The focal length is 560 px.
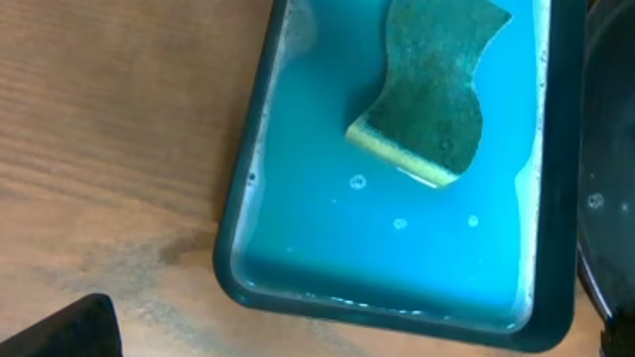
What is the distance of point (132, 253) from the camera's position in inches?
11.85

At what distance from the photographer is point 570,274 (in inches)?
11.81

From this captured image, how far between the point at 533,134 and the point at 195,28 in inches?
8.54

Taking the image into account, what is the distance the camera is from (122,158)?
0.309m

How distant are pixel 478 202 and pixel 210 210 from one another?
0.506 feet

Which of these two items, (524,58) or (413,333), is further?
(524,58)

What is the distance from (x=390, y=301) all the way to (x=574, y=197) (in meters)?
0.117

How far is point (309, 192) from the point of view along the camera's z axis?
0.314 metres

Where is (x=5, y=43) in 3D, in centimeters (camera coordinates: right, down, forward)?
(-17.1, -7.5, 31.2)

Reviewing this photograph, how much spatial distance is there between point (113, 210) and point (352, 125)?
0.134 meters

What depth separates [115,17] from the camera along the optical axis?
323 mm

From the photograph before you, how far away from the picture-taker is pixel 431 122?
30.1 cm

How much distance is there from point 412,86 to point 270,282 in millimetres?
133

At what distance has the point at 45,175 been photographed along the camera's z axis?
0.302m

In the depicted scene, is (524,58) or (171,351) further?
(524,58)

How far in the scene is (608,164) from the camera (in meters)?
0.344

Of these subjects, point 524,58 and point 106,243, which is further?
point 524,58

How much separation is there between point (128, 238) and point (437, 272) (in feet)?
0.551

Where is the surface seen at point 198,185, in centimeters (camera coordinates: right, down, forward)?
(-6.4, 0.3, 31.2)

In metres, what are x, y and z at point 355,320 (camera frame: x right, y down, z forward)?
(0.021, 0.074, 0.299)

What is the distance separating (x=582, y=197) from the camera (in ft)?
1.106
